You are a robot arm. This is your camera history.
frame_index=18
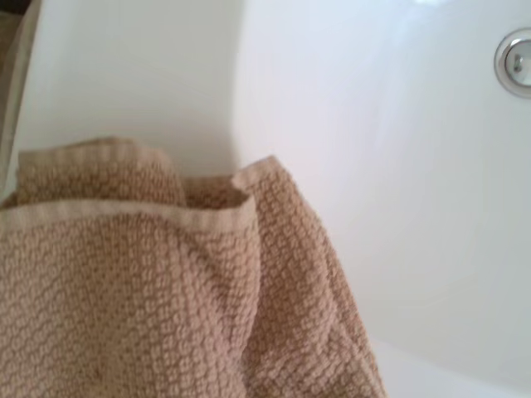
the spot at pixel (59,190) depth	20.9 centimetres
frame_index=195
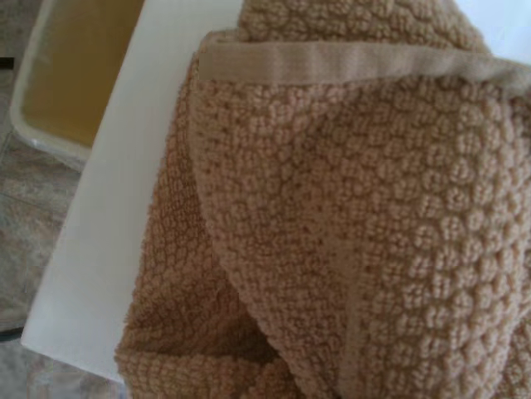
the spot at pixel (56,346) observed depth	20.7 centimetres
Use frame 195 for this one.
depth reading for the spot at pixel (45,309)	20.8 centimetres
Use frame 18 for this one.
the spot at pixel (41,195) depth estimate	20.8 centimetres
